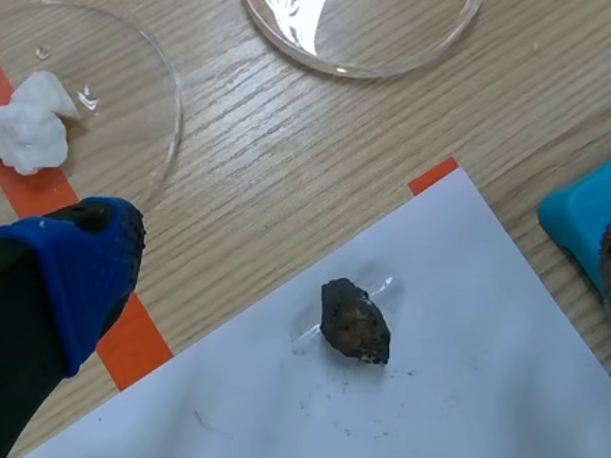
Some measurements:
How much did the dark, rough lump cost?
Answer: I can't tell its price from a photo.
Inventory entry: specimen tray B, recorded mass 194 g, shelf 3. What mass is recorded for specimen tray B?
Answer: 194 g
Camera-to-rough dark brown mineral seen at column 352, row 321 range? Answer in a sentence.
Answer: The range from the camera to the rough dark brown mineral seen at column 352, row 321 is 6.9in.
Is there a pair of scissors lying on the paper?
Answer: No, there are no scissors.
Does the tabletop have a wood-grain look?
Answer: Yes, the tabletop shows a light wood-grain pattern.
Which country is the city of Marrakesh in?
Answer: Marrakesh is in Morocco.
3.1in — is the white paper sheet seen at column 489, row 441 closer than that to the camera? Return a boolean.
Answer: False
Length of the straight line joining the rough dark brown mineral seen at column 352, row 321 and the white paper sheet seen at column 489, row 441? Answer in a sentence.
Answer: A straight line from the rough dark brown mineral seen at column 352, row 321 to the white paper sheet seen at column 489, row 441 would be 2.4in long.
